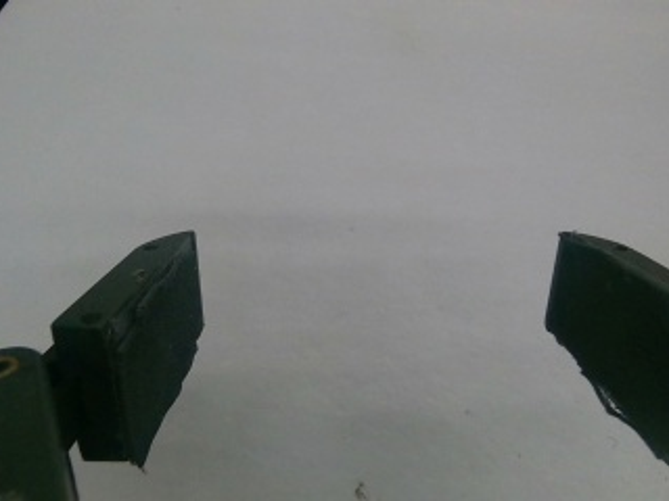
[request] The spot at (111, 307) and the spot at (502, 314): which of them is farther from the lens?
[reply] The spot at (502, 314)
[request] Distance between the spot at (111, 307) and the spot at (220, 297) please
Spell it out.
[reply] Eight centimetres
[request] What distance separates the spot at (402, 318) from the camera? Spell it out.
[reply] Fifteen centimetres
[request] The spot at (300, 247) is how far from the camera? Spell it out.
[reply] Sixteen centimetres
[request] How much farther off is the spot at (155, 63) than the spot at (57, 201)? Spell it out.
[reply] Six centimetres
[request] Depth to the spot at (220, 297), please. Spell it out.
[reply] Fifteen centimetres
